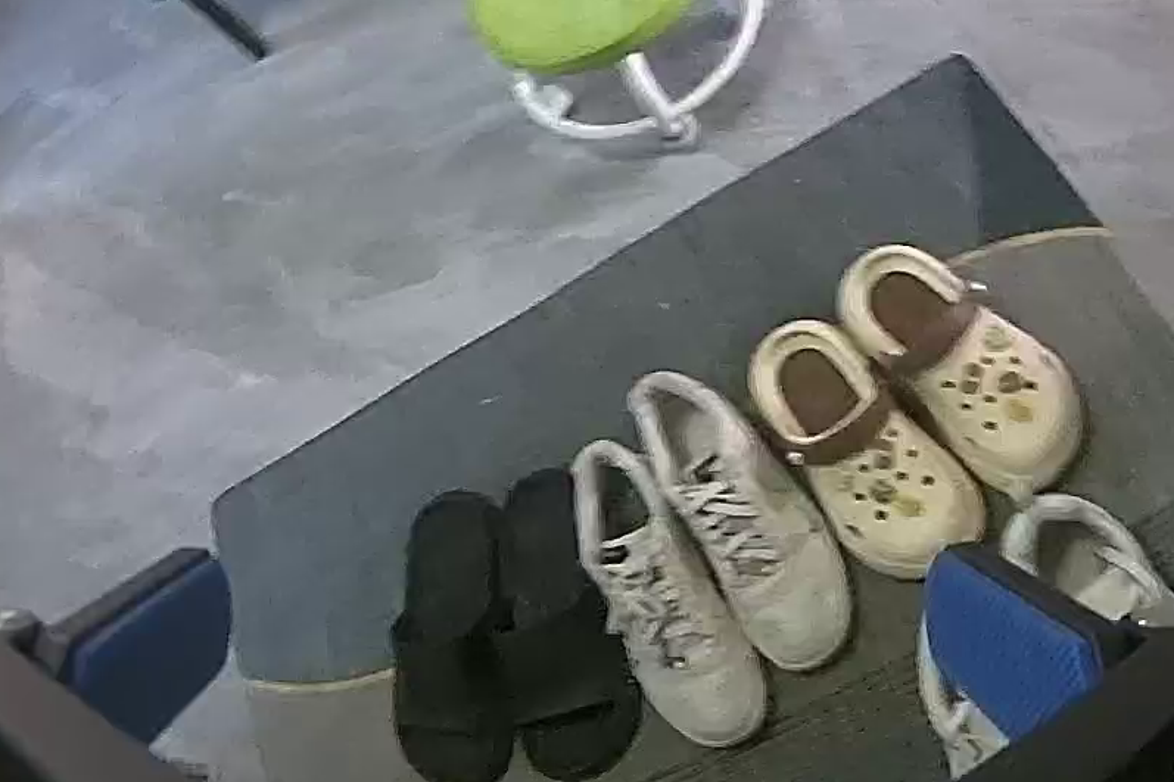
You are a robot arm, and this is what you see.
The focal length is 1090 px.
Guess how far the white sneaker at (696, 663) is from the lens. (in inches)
It's 33.0 in away.
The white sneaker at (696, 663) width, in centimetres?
Maybe 9.3 cm.
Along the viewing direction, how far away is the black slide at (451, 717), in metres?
It's 0.947 m away.
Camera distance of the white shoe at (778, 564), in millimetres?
The camera is 848 mm from the white shoe at (778, 564).
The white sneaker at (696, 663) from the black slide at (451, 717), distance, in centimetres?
Just about 25.4 cm.
